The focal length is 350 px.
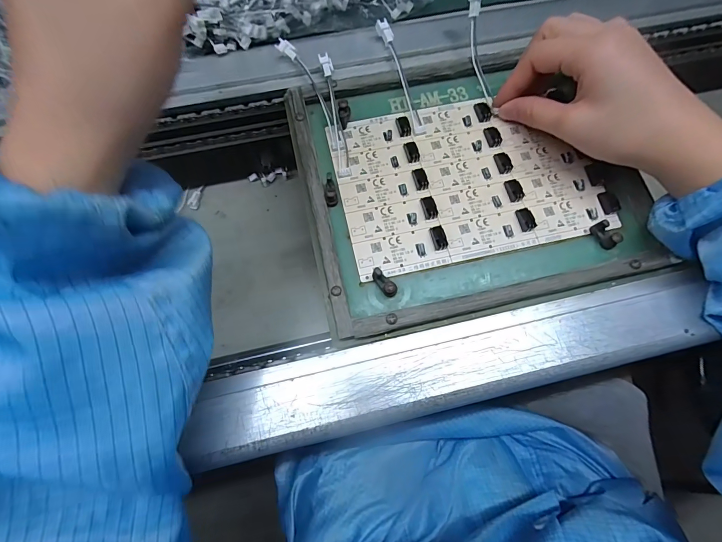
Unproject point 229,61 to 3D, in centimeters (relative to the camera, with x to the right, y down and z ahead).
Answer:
(-10.8, -17.1, 29.0)

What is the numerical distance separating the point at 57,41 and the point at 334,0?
0.24 m

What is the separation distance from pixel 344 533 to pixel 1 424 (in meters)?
0.33

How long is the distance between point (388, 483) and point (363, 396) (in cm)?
22.7

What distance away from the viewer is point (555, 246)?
0.840ft

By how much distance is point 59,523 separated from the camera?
0.505 feet

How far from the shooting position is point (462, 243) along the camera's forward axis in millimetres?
253

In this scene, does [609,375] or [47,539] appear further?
[609,375]

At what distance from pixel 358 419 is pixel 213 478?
0.94 metres

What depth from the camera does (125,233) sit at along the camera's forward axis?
139 millimetres

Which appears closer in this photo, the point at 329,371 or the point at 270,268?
the point at 329,371

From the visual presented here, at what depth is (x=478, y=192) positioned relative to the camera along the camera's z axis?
0.870ft

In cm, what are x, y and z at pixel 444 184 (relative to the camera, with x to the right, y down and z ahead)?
(6.3, -6.5, 26.6)

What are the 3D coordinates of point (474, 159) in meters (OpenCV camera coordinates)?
(0.088, -0.086, 0.273)

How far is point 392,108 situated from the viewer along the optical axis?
28.7 cm

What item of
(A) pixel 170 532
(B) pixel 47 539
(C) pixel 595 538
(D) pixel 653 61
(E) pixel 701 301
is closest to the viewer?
(B) pixel 47 539

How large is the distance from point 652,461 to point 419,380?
41.4 cm

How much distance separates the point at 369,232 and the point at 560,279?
13.3 cm

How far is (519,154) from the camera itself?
274mm

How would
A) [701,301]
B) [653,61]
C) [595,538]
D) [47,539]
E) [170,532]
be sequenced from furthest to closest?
[595,538]
[701,301]
[653,61]
[170,532]
[47,539]

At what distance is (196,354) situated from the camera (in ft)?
0.54

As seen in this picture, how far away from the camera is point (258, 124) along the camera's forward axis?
0.31 m
